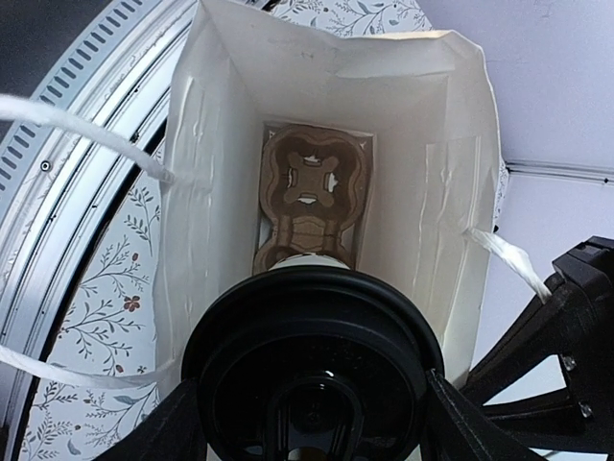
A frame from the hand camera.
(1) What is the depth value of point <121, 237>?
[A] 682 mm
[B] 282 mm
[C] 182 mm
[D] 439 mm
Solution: B
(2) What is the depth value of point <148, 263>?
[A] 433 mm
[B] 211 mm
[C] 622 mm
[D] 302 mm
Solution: D
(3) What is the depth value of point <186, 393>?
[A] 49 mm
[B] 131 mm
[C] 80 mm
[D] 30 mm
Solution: C
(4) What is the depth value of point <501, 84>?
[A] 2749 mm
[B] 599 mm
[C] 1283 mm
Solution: B
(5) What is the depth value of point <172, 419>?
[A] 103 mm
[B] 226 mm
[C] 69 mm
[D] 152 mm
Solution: C
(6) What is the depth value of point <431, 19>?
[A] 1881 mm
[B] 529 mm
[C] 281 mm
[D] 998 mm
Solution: B
